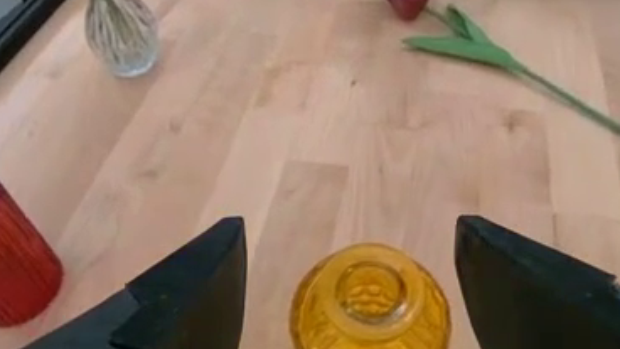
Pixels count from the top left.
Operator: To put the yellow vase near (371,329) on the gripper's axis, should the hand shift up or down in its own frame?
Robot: down
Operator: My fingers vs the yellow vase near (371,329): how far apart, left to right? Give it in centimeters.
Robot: 1.9 to the right
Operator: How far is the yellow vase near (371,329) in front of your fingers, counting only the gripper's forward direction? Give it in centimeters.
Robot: 8.7
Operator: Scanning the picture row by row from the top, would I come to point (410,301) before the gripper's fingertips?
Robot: no
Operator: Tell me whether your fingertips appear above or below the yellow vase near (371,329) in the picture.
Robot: above
